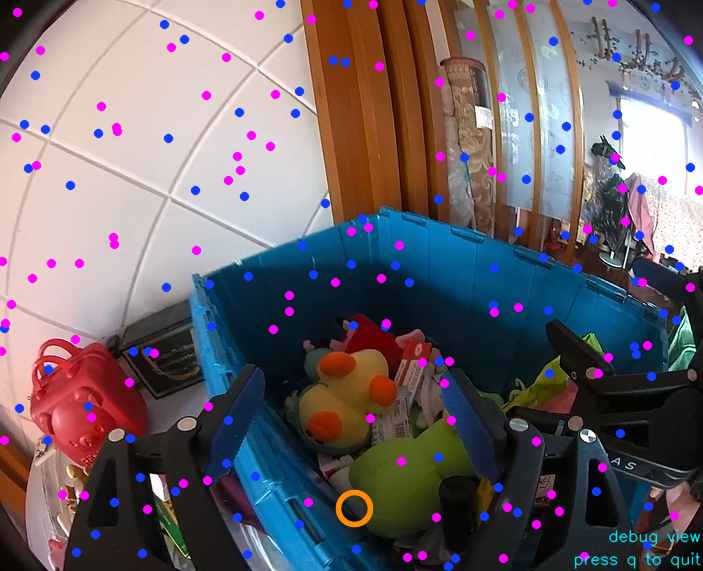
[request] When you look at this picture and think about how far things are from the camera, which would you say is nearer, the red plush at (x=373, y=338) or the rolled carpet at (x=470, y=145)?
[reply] The red plush
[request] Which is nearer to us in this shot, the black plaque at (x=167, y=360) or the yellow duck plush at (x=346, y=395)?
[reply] The yellow duck plush
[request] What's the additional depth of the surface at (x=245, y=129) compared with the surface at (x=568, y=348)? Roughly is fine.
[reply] 457 mm
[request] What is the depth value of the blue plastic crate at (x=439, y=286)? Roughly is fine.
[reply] 462 mm
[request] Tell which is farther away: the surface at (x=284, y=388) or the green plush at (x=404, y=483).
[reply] The surface at (x=284, y=388)
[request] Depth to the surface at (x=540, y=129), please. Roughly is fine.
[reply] 793 mm
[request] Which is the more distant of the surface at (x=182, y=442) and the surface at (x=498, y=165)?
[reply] The surface at (x=498, y=165)
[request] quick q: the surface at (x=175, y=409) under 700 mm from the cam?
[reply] Yep
